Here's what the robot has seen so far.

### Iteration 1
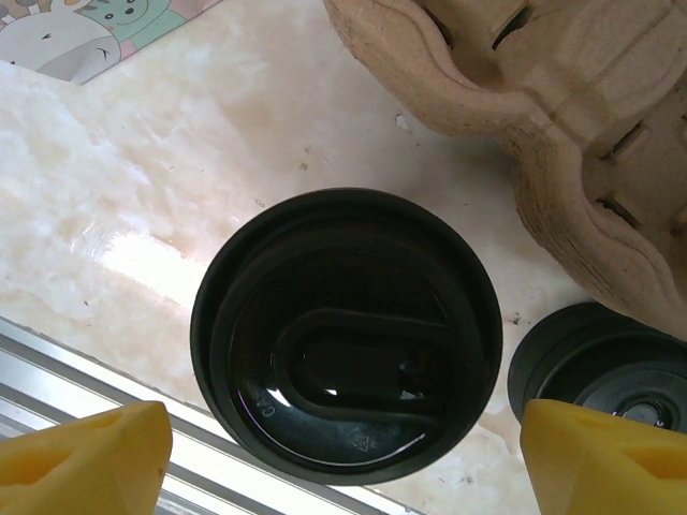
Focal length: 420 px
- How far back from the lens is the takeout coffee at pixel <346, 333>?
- 10.7 cm
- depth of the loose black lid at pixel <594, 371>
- 18.6 cm

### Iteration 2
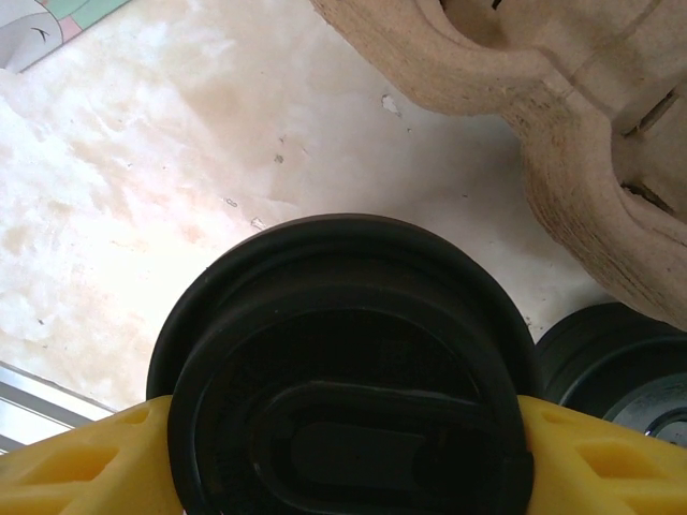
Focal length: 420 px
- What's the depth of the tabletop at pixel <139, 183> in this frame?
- 19.8 cm
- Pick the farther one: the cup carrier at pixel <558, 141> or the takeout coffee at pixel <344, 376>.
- the cup carrier
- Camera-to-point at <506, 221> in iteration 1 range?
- 22.1 cm
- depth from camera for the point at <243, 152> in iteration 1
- 22.2 cm

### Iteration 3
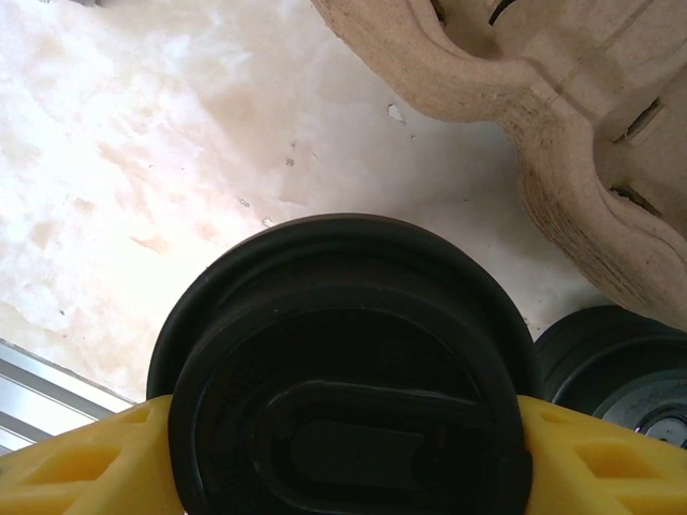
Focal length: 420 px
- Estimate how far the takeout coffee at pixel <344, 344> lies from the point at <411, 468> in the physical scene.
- 2.8 cm

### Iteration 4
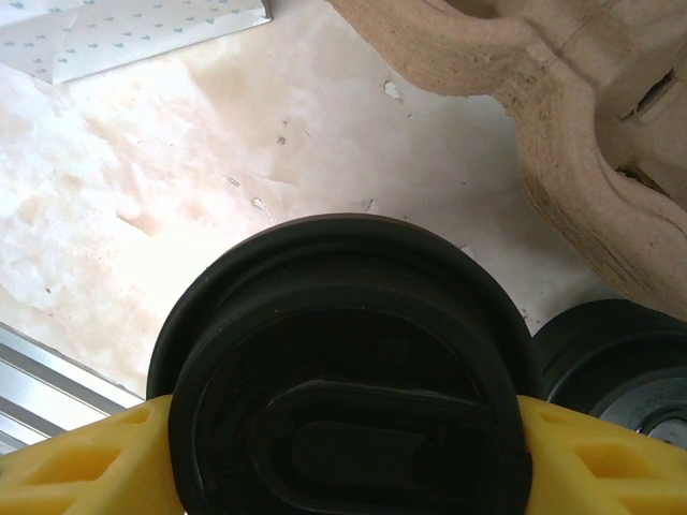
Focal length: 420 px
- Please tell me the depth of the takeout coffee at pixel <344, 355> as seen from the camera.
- 7.9 cm
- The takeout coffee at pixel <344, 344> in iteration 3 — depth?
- 7.9 cm

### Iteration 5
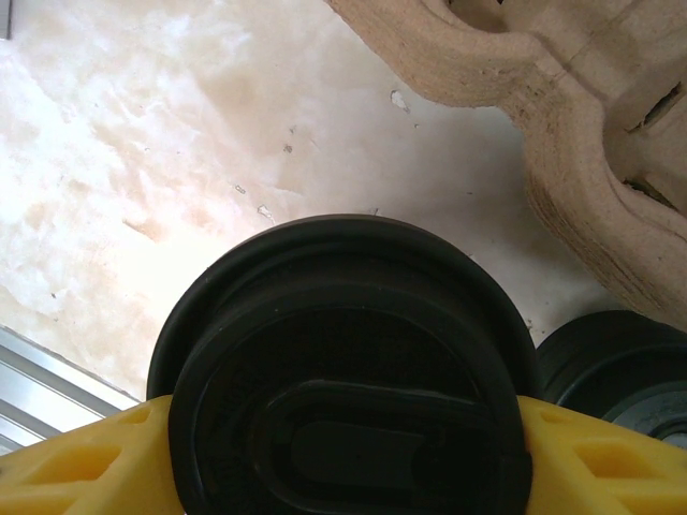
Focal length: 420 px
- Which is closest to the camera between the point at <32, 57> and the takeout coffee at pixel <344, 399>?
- the takeout coffee at pixel <344, 399>
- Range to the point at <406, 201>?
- 19.7 cm
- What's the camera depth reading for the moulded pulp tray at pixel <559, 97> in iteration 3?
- 11.6 cm
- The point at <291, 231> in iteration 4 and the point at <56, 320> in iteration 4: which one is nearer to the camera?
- the point at <291, 231> in iteration 4
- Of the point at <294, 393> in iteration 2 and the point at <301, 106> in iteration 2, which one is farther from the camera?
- the point at <301, 106> in iteration 2
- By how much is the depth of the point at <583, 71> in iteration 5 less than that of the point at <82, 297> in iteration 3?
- 11.2 cm
